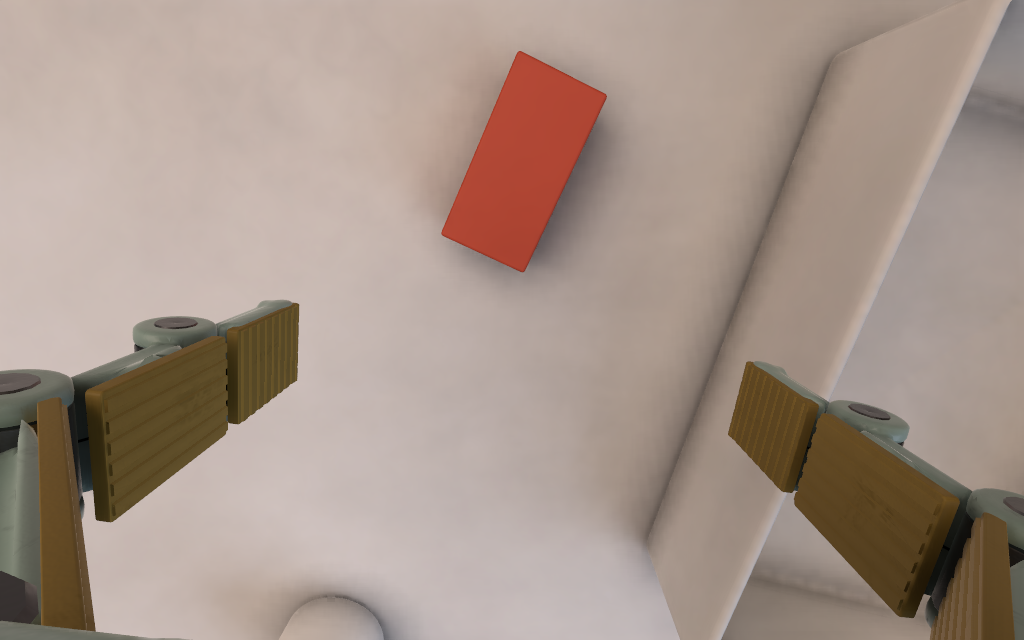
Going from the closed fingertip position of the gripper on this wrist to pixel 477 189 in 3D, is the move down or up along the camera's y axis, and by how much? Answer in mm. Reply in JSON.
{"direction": "up", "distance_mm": 102}

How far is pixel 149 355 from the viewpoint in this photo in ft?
0.425

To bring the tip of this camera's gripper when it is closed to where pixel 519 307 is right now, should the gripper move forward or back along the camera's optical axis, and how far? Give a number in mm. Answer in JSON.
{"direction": "forward", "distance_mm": 194}

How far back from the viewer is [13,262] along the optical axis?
389 millimetres

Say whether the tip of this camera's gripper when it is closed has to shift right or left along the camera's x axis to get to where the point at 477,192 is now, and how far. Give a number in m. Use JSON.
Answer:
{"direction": "left", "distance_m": 0.025}

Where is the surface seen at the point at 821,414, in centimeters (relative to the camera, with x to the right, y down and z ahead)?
(9.3, 2.8, 15.0)

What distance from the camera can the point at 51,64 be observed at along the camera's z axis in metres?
0.354

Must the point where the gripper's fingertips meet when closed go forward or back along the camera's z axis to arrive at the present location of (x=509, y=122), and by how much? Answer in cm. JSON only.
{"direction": "forward", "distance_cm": 10.4}

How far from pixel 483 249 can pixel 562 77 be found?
113 millimetres

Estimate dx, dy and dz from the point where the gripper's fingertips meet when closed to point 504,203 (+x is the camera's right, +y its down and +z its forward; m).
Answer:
(-0.008, -0.094, 0.116)

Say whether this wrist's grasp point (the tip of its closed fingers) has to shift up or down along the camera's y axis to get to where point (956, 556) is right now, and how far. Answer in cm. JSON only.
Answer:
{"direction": "down", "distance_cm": 3.3}

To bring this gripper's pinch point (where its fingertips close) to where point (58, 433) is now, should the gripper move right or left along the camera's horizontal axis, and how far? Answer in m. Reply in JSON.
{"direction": "left", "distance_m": 0.083}

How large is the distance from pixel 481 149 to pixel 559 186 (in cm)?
5.4

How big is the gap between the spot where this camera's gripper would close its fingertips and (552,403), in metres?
0.221

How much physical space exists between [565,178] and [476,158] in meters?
0.057

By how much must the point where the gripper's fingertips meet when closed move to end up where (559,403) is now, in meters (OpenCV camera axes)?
(0.036, 0.049, 0.213)

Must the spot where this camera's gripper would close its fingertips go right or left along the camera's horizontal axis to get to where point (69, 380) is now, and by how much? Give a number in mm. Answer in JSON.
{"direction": "left", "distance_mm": 98}

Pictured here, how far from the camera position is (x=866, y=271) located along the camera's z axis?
0.259 meters

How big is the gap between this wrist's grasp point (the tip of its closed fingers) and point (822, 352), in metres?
0.186

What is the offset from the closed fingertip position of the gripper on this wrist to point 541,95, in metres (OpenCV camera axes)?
(0.015, -0.155, 0.100)
